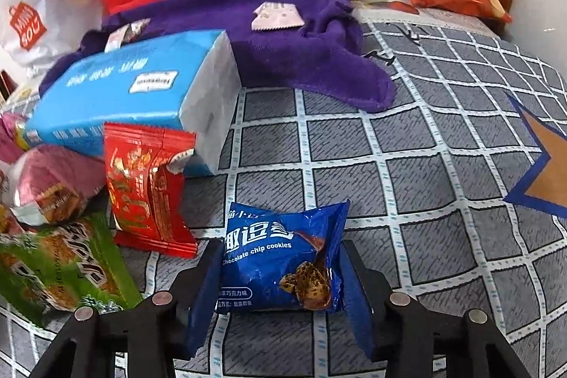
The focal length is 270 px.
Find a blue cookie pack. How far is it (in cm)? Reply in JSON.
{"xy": [279, 258], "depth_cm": 10.5}
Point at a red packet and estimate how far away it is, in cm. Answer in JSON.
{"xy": [146, 160], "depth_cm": 11.6}
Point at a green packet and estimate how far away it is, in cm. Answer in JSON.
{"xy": [69, 266], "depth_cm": 9.4}
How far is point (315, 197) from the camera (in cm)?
14.3
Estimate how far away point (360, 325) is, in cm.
7.6
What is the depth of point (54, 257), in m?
0.089
